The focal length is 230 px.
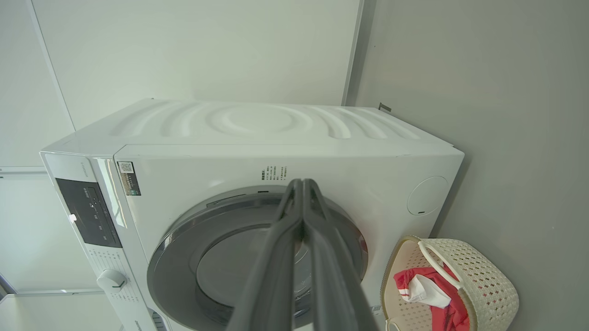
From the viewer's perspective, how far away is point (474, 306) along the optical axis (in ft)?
0.937

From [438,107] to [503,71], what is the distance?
0.133 m

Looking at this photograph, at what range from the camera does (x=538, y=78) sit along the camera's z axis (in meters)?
0.283

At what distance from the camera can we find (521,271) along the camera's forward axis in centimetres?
31.5

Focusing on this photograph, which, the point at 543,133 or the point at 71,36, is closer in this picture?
the point at 543,133

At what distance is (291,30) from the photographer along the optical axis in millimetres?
738

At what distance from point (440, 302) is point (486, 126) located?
0.309m

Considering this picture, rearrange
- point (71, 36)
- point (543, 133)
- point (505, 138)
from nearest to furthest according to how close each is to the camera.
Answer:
point (543, 133), point (505, 138), point (71, 36)

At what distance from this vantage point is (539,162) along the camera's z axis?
0.937 ft

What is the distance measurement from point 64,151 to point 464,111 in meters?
0.622

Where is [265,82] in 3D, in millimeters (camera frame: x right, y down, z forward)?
(-96, -286, 786)

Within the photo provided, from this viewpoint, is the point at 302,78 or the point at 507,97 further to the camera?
the point at 302,78

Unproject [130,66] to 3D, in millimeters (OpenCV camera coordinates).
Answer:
(-517, -313, 706)

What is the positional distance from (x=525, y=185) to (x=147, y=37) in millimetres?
956

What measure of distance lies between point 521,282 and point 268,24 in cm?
85.6

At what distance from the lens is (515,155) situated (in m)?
0.319

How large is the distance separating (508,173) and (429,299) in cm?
25.2

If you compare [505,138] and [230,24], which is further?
[230,24]

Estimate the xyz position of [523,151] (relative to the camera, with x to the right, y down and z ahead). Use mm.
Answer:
(328, -20, 307)

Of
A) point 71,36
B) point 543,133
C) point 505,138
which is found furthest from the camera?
point 71,36

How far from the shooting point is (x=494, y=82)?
344 mm

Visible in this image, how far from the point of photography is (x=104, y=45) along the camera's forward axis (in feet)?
2.199

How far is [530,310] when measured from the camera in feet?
0.967
